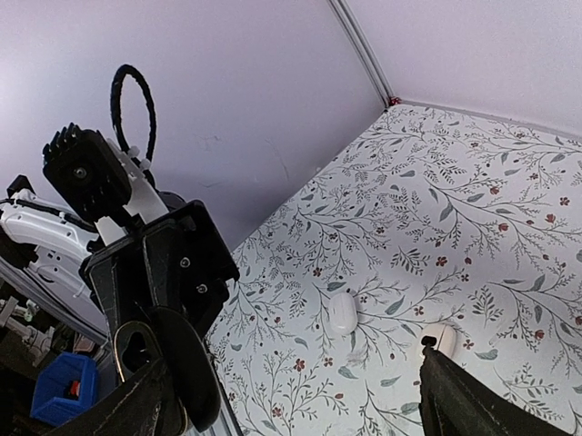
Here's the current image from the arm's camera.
[INFO] farther of the point at (262, 364) and the point at (242, 425): The point at (262, 364).
[INFO] sensor-to-point at (323, 365) distance: 39 centimeters.
[INFO] viewer distance to the point at (372, 193): 57 centimeters.
